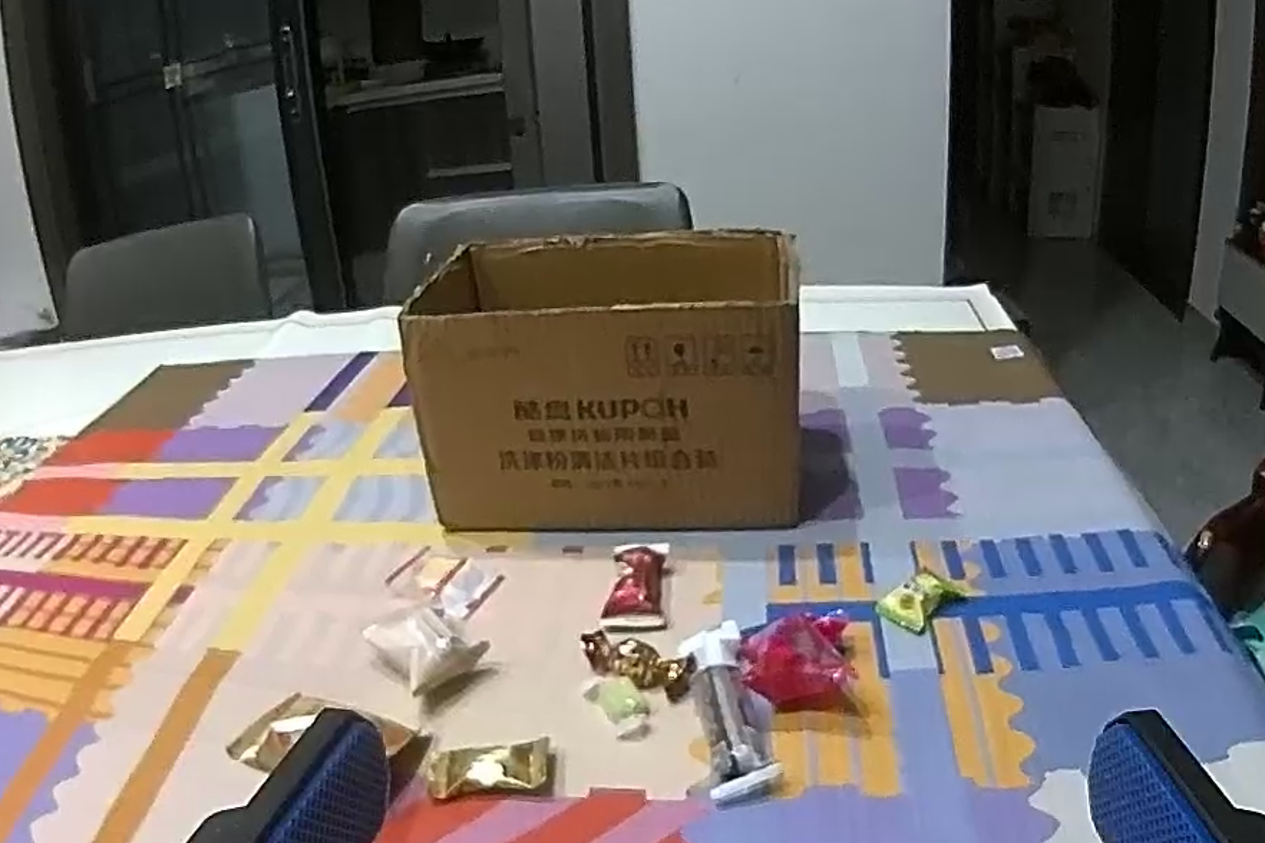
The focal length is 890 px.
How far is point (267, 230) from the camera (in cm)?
178.2
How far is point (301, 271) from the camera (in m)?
1.83
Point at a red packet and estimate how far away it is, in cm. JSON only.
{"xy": [637, 584], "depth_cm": 47.4}
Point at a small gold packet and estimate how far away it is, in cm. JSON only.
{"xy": [491, 770], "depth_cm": 37.1}
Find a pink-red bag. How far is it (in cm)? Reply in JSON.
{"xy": [799, 663], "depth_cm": 39.5}
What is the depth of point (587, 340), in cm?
47.7
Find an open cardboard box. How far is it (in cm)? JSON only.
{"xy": [613, 402], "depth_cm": 49.6}
